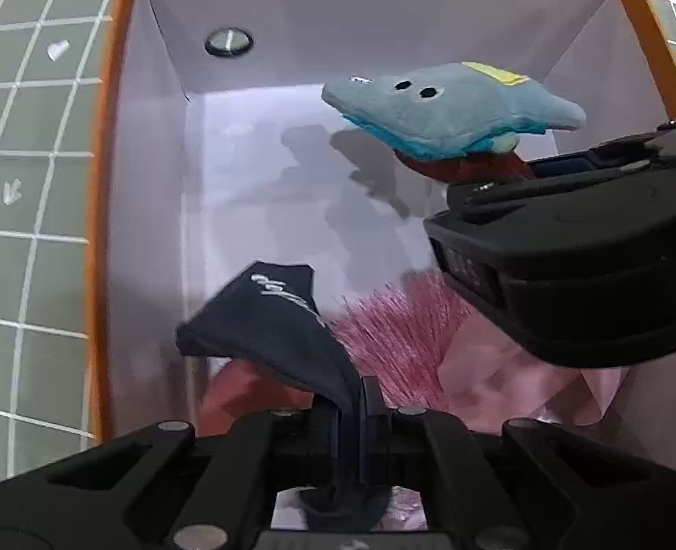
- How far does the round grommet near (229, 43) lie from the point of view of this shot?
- The round grommet near (229, 43) sits about 8.8 inches away.
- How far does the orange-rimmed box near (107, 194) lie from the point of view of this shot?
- The orange-rimmed box near (107, 194) sits about 5.7 inches away.
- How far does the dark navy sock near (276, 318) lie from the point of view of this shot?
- The dark navy sock near (276, 318) sits about 5.7 inches away.
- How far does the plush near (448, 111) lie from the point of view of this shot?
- The plush near (448, 111) sits about 6.7 inches away.
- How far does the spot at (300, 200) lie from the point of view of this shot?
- The spot at (300, 200) sits about 10.1 inches away.
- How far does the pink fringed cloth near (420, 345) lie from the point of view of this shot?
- The pink fringed cloth near (420, 345) sits about 9.5 inches away.
